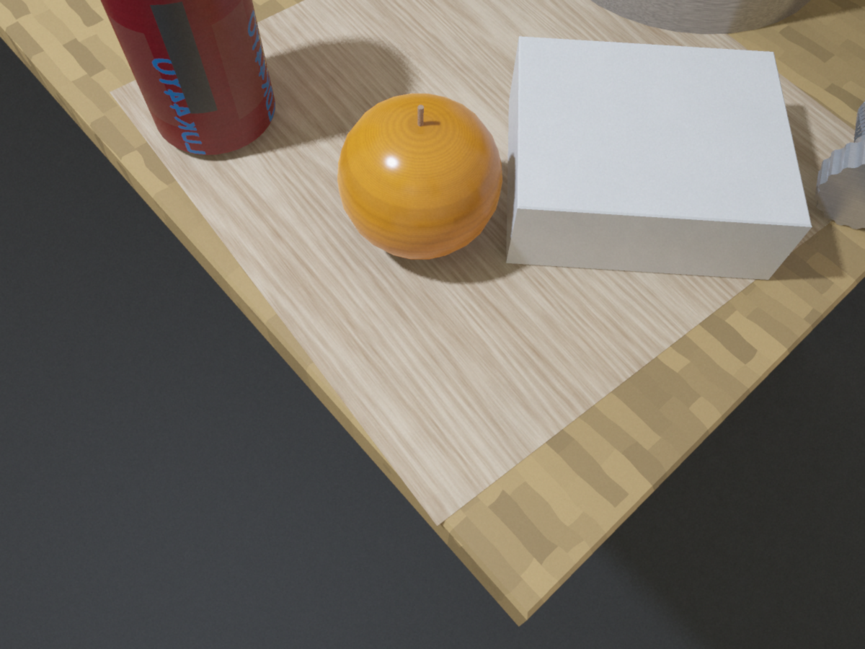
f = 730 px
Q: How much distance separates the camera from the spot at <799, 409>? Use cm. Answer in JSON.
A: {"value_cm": 105.0}
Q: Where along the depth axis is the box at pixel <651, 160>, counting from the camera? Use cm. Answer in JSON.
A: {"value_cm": 34.1}
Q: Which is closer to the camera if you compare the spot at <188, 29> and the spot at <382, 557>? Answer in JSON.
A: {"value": "spot at <188, 29>"}
